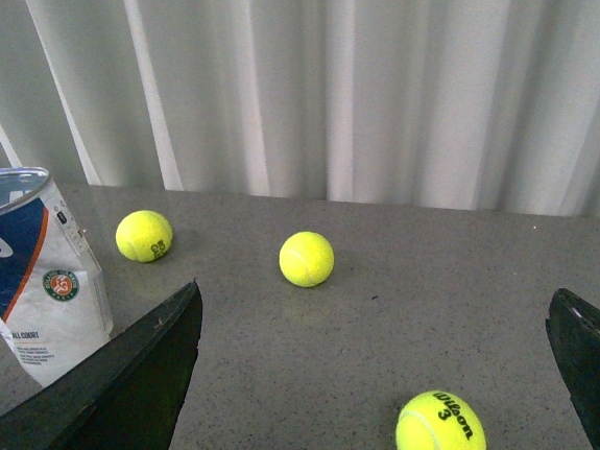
where's the can at (54, 304) from the tool tip, lateral vertical and depth
Use centimeters. Round it. Don't use digits.
Twenty-three centimetres left, then sixteen centimetres down, then sixteen centimetres forward
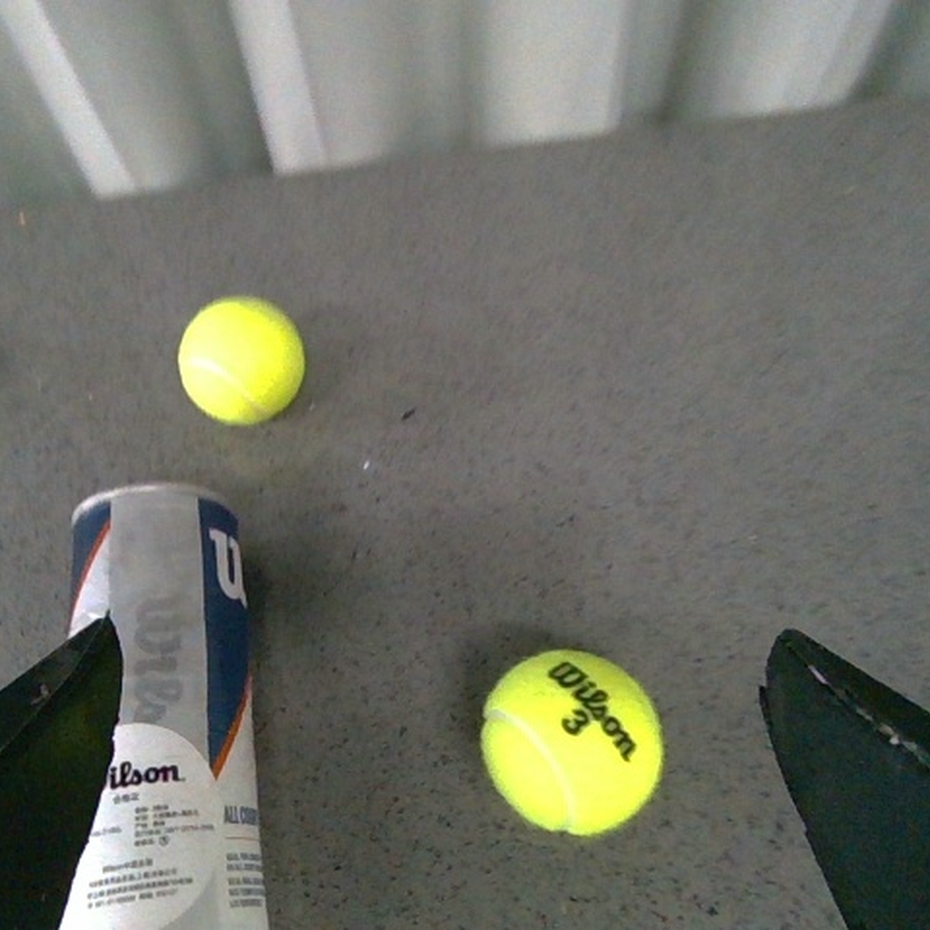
where's the can at (175, 853) from the tool tip, lateral vertical and depth
Use centimeters. Round it. Don't use digits.
Seven centimetres left, then eighteen centimetres down, then nine centimetres forward
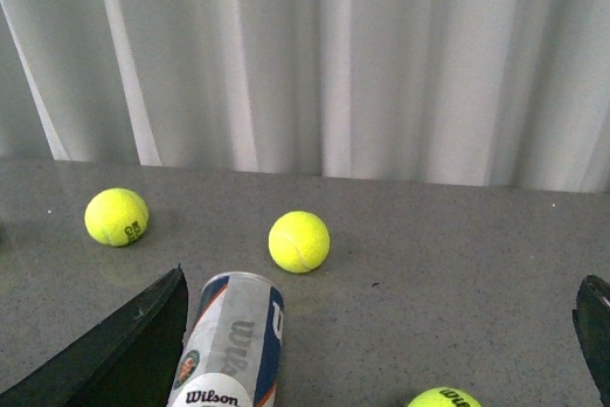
where's the can at (220, 406) from the tool tip, lateral vertical and depth
Use centimeters. Round it. Don't use digits.
Eight centimetres left, then twenty-one centimetres down, then eleven centimetres forward
